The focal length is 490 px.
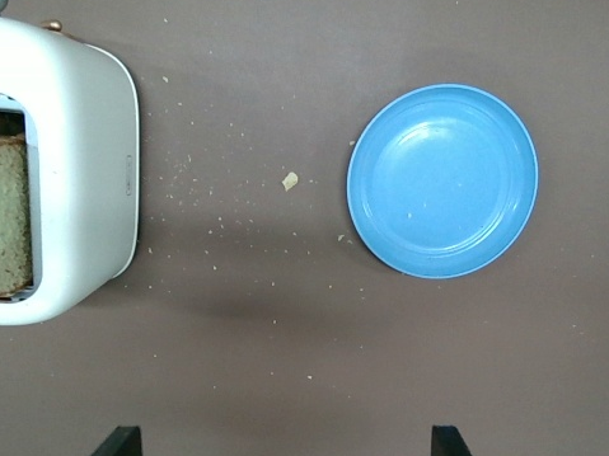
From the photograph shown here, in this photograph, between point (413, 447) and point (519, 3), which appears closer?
point (519, 3)

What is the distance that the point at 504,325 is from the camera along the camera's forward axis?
556mm

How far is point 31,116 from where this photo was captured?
0.345 m

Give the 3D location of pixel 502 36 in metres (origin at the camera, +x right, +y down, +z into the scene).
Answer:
(0.200, -0.193, 0.496)

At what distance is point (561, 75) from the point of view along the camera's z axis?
1.656 ft

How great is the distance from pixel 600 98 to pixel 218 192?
413 mm

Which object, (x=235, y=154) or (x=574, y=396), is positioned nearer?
(x=235, y=154)

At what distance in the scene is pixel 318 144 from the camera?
0.512m

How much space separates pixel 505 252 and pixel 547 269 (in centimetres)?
5.5

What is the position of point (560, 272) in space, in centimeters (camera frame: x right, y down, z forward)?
(28.9, 5.0, 54.5)

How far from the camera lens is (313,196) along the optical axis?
52.2 centimetres

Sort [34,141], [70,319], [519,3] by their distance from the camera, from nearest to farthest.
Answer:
[34,141], [519,3], [70,319]

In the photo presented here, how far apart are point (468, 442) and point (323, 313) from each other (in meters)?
0.249

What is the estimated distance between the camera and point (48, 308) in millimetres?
373

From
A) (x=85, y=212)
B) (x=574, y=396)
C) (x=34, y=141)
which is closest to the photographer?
(x=34, y=141)

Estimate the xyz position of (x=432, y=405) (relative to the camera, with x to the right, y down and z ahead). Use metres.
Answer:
(0.154, 0.213, 0.574)

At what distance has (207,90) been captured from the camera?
499mm

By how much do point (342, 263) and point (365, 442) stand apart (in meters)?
0.227

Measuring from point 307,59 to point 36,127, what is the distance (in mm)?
259

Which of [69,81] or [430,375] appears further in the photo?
[430,375]

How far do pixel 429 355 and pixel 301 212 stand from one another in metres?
0.223

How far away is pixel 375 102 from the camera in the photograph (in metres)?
0.506

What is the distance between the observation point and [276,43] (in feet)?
1.616
